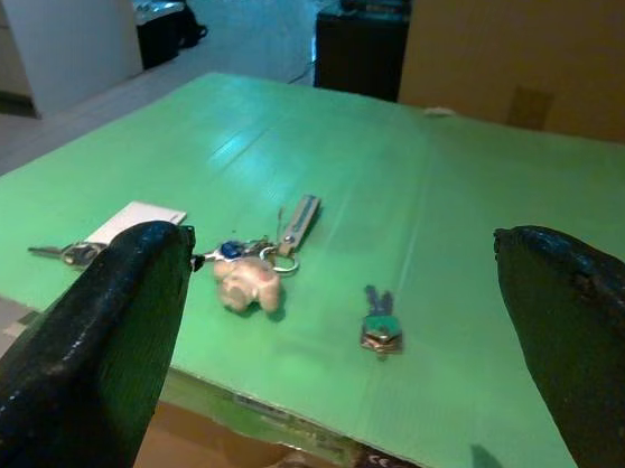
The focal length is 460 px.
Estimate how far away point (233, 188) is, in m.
0.410
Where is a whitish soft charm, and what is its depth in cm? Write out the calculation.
Location: (249, 280)
Edge pixels: (217, 284), (279, 284)
Apparent size = 279 - 217 = 62 px
Physical size ≈ 3.8 cm
Depth = focal length × physical size / apparent size = 460 × 3.8 / 62 = 28.2 cm
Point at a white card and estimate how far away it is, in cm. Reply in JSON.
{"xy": [137, 213], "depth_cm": 36.6}
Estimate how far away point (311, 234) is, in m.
0.359
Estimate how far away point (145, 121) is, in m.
0.530
